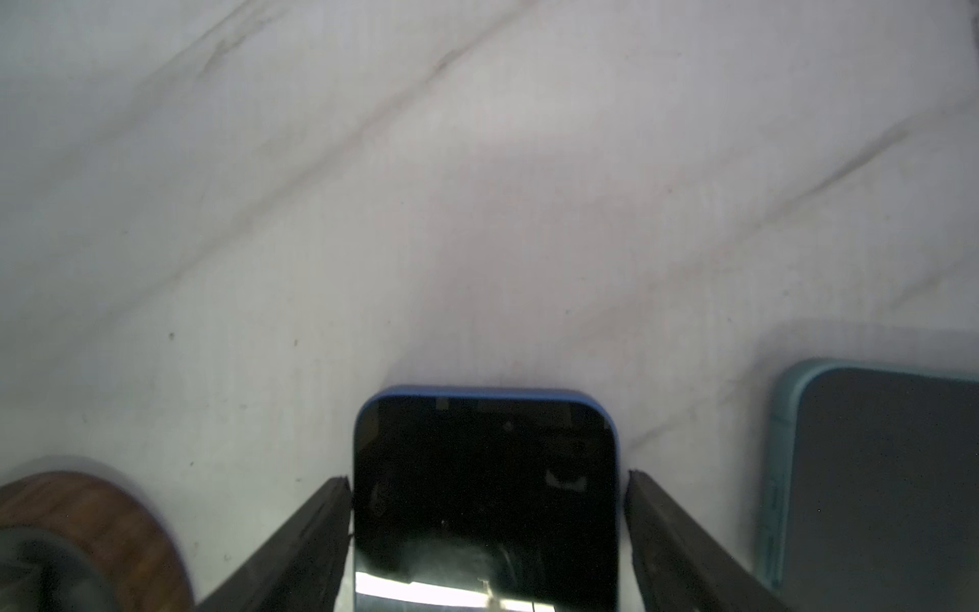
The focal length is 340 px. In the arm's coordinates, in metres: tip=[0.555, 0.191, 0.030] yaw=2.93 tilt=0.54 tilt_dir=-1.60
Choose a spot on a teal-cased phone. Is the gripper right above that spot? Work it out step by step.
Teal-cased phone: pixel (874, 494)
Where the gripper would land: (485, 494)
Offset right in the image ≈ 0.098 m
Offset up in the image ≈ 0.006 m
Image right, in the arm's axes = (cos(yaw), sin(yaw)) = (cos(2.93), sin(2.93)) = (-0.978, 0.210)
Image up, in the arm's axes = (-sin(yaw), cos(yaw)) = (-0.210, -0.978)
Move = offset right × image right + offset up × image up = 0.098 × (-0.978, 0.210) + 0.006 × (-0.210, -0.978) = (-0.097, 0.015) m
Goal = tip + move = (0.555, 0.191) + (-0.097, 0.015) = (0.458, 0.206) m
Length of the move = √((-0.097)² + 0.015²) = 0.098 m
Lined up (within 0.02 m)? 0.098 ≥ 0.02, so no
